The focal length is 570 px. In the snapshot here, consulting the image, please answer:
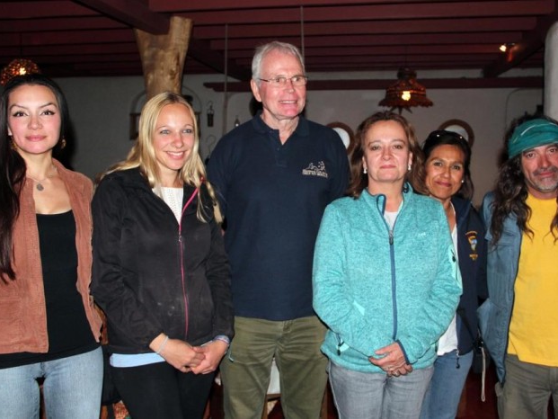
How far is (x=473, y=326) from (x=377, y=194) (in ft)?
2.43

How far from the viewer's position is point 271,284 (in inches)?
93.3

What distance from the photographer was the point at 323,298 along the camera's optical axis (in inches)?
82.3

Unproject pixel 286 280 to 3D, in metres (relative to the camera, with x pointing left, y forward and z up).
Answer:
(-0.03, 2.37, -0.30)

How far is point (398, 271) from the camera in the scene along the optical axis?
6.82 ft

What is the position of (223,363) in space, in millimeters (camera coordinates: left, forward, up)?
(244, 2476, -675)

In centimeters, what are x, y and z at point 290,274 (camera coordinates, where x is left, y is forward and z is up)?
(-5, 238, -27)

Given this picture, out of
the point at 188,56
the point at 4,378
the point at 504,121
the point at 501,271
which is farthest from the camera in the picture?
the point at 504,121

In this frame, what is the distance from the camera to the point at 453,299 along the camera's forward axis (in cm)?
214

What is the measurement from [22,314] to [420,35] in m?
6.50

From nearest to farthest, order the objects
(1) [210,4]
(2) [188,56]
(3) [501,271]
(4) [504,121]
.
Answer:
(3) [501,271] → (1) [210,4] → (2) [188,56] → (4) [504,121]

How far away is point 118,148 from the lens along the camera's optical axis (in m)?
11.8

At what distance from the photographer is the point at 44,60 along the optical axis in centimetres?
940

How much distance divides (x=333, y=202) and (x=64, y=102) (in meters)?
1.09

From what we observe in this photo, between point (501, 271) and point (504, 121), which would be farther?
point (504, 121)

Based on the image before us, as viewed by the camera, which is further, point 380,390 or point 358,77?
point 358,77

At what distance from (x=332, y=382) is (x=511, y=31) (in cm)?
629

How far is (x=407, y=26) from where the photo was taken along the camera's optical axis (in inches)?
260

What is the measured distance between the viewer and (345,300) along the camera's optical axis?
2.09m

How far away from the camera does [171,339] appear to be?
2.02 metres

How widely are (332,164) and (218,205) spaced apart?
558 millimetres

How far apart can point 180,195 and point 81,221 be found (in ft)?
1.21

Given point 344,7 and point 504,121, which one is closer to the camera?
point 344,7
